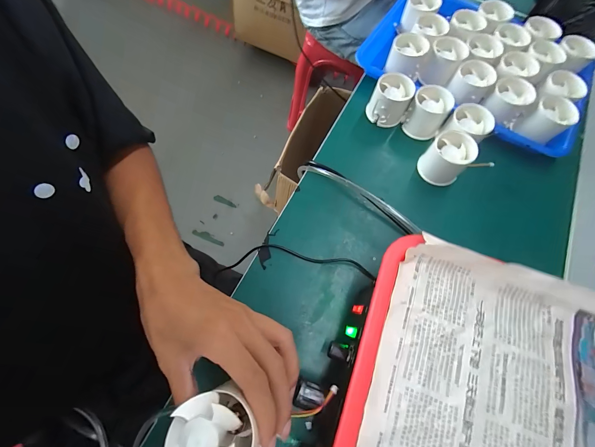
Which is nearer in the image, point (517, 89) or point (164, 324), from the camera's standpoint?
point (164, 324)

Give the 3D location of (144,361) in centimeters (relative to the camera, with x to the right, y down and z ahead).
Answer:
(-21.0, 18.8, 37.1)

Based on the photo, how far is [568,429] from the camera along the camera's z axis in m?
0.203

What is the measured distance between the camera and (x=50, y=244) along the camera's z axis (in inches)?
14.20

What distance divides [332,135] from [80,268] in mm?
410

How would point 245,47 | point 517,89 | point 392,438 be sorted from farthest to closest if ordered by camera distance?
point 245,47
point 517,89
point 392,438

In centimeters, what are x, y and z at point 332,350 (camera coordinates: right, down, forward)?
(3.5, 12.3, 26.3)

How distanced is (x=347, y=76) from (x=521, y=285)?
56.22 inches

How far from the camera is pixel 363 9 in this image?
75.6cm

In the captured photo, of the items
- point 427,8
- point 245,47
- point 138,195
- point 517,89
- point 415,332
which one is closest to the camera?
point 415,332

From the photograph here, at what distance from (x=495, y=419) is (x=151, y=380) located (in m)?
0.393

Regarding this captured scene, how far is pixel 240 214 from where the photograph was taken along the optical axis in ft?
3.729

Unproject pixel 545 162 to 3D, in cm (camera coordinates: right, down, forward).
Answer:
(37.1, -9.1, 40.5)

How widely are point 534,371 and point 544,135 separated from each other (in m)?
0.332

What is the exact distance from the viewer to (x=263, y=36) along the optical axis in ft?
4.539

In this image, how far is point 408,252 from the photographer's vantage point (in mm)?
243

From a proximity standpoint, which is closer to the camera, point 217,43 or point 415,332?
point 415,332

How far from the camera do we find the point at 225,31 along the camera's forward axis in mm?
1507

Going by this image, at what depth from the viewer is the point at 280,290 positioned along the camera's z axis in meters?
0.322

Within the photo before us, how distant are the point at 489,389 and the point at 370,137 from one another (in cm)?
32.9

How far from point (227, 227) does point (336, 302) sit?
86.7cm

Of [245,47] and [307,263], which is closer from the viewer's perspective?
[307,263]

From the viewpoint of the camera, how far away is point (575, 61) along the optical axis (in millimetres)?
399
